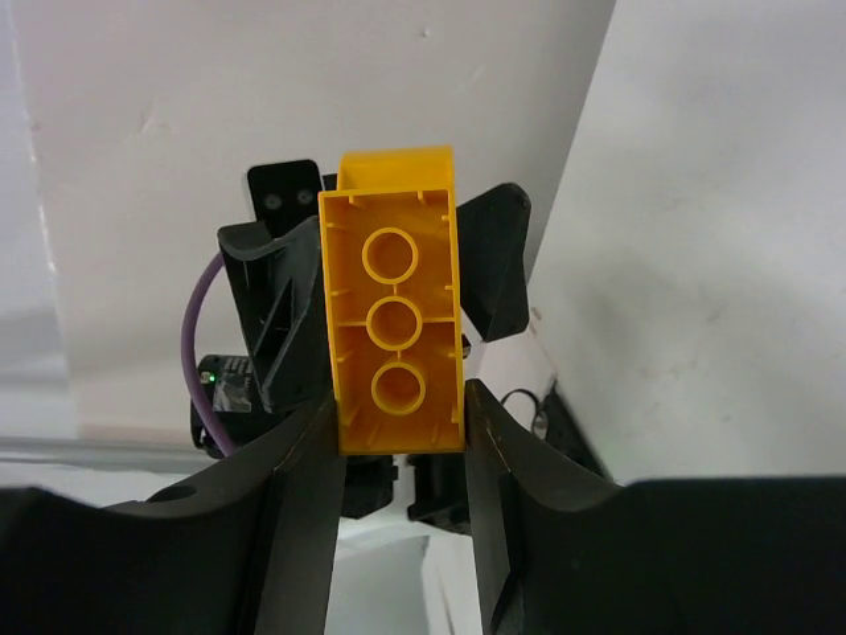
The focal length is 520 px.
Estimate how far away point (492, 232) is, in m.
0.194
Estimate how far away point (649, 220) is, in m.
0.400
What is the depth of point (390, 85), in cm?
55.5
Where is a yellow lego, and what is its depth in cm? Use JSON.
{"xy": [389, 232], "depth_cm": 12.1}
